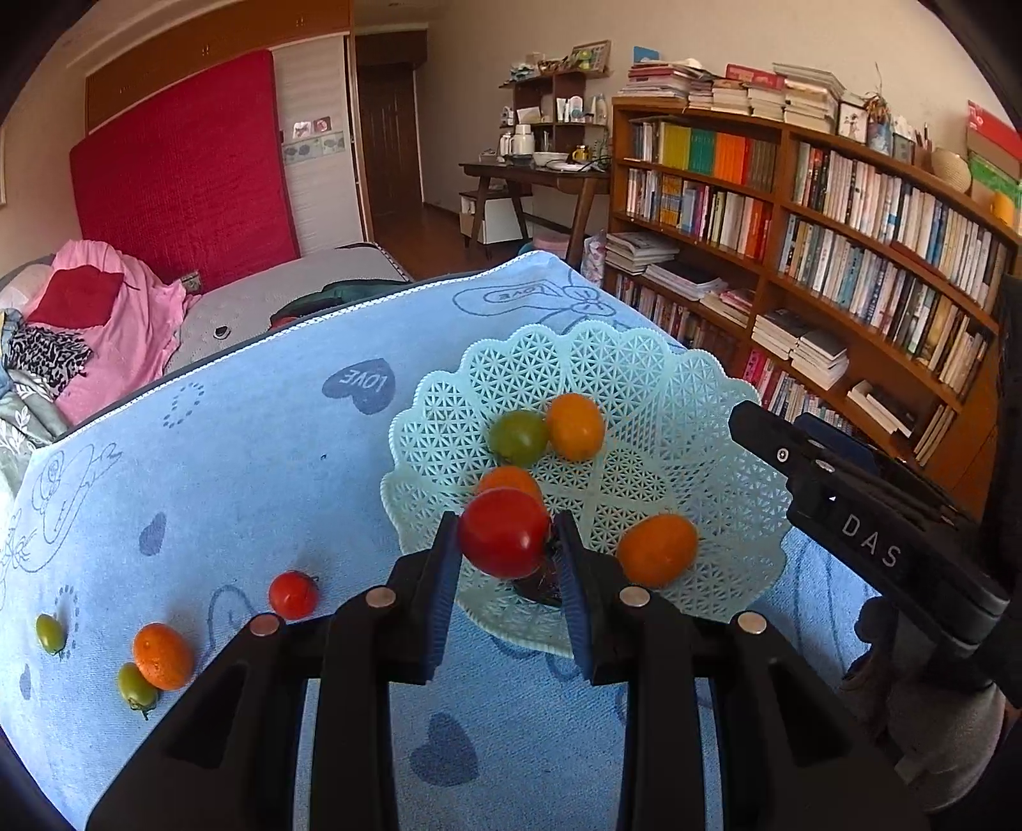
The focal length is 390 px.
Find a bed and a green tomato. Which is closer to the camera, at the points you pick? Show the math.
Bed: pixel (255, 292), depth ~ 147.7 cm
Green tomato: pixel (517, 437), depth ~ 22.6 cm
Comparison: 22.6 < 147.7
Closer: green tomato
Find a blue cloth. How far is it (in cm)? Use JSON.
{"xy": [255, 459], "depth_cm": 25.2}
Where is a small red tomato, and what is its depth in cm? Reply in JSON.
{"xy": [292, 594], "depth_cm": 16.3}
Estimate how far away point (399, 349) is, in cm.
35.1
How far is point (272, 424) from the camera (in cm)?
28.0
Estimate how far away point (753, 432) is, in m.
0.136
